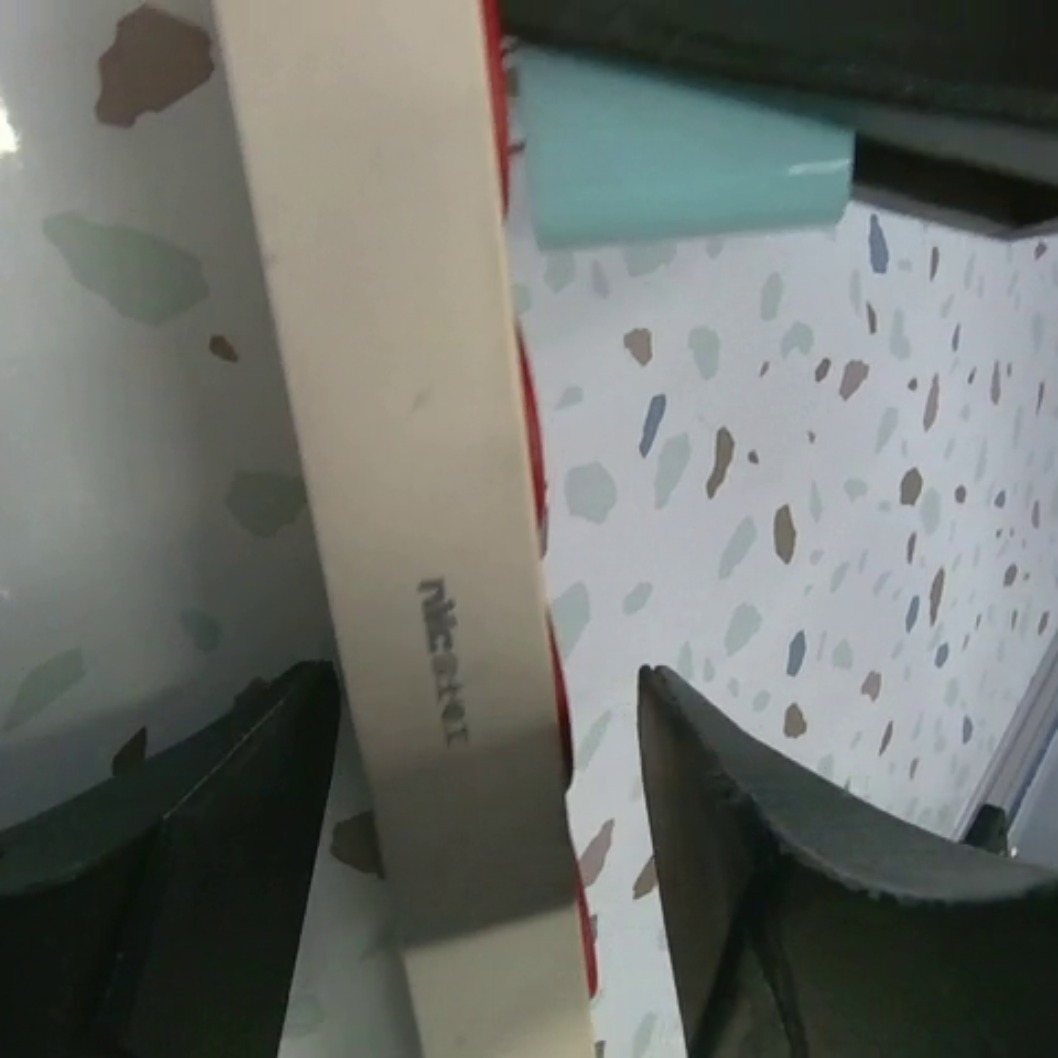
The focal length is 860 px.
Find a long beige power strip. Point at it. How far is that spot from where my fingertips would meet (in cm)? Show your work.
Where the fingertips would meet: pixel (484, 678), depth ≈ 14.8 cm
Long beige power strip: pixel (358, 93), depth ≈ 9.2 cm
Forward = object depth - fingertip depth = 9.2 - 14.8 = -5.6 cm
Right of the fingertips ≈ -1.1 cm
Down from the fingertips ≈ -7.2 cm
Total distance = √(forward² + right² + down²) = √((-5.6)² + (-1.1)² + (-7.2)²) = 9.2 cm
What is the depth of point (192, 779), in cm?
9.2
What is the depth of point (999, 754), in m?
0.494
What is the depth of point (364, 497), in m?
0.107
